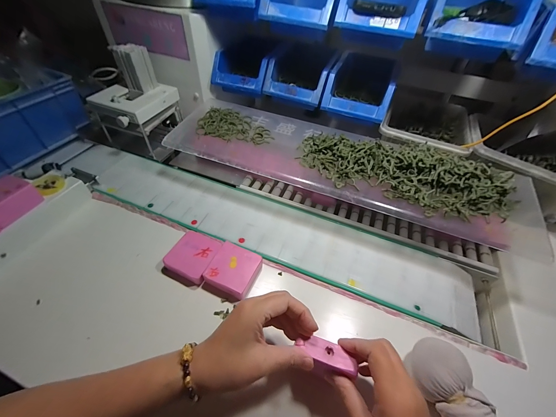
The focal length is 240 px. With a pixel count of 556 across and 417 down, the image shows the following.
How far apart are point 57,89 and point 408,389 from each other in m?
0.78

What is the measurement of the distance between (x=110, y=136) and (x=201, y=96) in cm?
22.9

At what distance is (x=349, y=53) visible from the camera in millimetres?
532

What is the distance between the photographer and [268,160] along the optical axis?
1.370 ft

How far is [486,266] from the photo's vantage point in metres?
0.41

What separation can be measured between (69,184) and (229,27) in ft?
1.41

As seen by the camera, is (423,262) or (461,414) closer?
(461,414)

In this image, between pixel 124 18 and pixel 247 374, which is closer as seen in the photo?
pixel 247 374

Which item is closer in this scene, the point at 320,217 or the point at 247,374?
the point at 247,374

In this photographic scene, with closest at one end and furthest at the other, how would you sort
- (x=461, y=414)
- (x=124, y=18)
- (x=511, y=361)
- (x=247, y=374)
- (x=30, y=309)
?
(x=247, y=374) → (x=461, y=414) → (x=511, y=361) → (x=30, y=309) → (x=124, y=18)

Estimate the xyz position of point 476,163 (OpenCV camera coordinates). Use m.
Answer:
(0.293, -0.066, 0.359)

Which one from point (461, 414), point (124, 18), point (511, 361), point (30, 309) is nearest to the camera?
point (461, 414)

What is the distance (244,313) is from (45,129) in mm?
604

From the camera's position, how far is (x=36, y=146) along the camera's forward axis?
1.681ft

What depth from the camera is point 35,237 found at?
389mm

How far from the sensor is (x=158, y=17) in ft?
1.57

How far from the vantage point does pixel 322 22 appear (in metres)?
0.39

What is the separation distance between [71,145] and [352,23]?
2.117 feet

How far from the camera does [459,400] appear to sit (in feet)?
0.85

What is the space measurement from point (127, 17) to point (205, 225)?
466 millimetres

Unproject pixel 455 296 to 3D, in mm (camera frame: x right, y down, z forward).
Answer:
(271, 135, 372)

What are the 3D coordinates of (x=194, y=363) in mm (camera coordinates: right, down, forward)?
(-78, 145, 228)

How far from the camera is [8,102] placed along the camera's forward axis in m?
0.45
